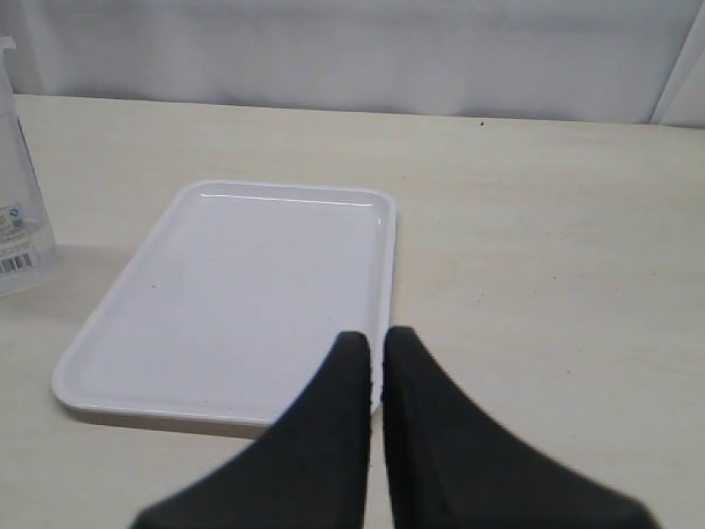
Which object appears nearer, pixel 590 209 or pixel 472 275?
pixel 472 275

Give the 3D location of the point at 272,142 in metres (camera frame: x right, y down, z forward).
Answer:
(-0.093, -0.141, 0.652)

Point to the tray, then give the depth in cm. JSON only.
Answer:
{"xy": [234, 295], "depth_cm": 43.2}

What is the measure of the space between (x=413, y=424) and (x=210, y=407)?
0.954 ft

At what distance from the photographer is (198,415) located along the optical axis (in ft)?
1.10

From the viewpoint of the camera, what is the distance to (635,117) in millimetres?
716

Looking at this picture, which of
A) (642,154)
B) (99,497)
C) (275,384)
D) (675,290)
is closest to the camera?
(99,497)

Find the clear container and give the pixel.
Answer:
(8,180)

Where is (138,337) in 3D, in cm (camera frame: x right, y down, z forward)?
(-14.6, 5.0, 39.4)

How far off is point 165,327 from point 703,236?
469 millimetres

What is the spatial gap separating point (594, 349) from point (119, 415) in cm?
31.0

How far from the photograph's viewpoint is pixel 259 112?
72.7cm

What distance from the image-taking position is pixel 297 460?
0.226 feet

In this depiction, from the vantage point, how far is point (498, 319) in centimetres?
41.7

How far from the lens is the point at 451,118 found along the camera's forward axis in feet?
2.38

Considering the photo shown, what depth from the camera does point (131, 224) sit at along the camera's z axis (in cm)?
50.8

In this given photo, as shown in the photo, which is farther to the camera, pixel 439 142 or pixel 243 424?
pixel 439 142

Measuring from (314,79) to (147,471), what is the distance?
1.783 feet

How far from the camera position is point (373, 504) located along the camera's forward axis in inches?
12.13
